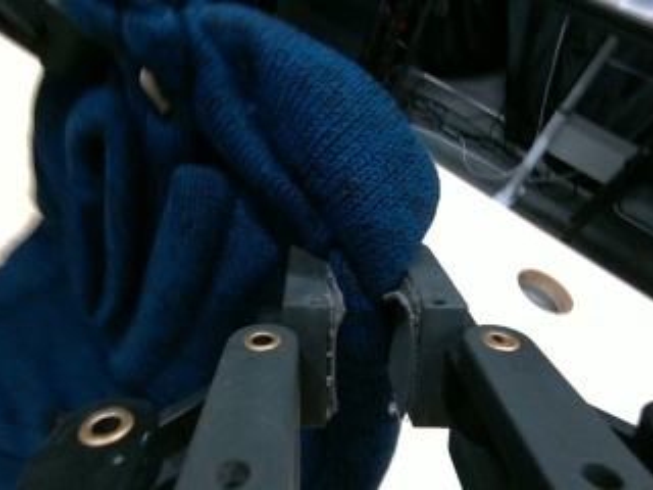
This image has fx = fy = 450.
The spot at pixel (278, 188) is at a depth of 9.0cm.
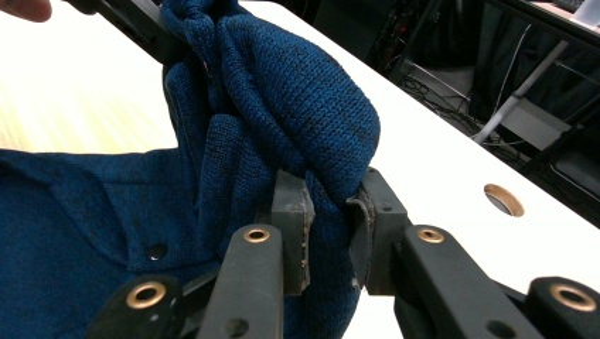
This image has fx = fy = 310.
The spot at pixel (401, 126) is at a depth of 41.5cm.
